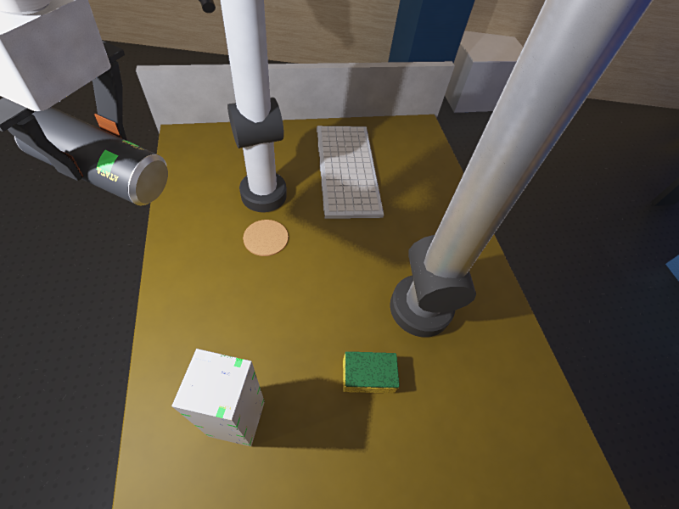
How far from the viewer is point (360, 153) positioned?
934 mm

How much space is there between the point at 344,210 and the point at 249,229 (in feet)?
0.676

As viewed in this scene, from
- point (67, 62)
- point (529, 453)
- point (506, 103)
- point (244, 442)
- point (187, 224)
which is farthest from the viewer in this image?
point (187, 224)

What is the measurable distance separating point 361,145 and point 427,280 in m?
0.493

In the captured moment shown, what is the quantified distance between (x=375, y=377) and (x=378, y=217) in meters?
0.366

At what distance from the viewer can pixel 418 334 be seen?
2.245ft

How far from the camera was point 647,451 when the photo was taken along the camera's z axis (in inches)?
56.43

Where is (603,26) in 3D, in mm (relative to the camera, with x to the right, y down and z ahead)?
(190, -164, 273)

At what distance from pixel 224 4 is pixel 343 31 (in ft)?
7.611

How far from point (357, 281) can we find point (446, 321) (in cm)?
18.3

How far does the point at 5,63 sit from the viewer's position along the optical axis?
255 millimetres

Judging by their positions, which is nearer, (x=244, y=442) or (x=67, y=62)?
(x=67, y=62)

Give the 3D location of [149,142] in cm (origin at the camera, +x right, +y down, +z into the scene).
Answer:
(-106.6, -63.2, 213.9)

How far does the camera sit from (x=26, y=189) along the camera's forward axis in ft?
6.159

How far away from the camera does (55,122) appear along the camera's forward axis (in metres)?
0.357

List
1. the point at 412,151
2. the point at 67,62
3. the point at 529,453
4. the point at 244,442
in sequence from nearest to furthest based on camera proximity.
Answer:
the point at 67,62, the point at 244,442, the point at 529,453, the point at 412,151

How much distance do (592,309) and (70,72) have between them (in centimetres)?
206.1

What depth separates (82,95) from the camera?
2316 mm

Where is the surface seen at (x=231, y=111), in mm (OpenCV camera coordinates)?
(-184, -243, 646)

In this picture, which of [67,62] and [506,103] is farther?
[506,103]

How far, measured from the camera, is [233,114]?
2.119 feet

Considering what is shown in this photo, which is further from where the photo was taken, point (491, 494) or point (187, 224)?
point (187, 224)

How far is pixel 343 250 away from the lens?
0.788 meters
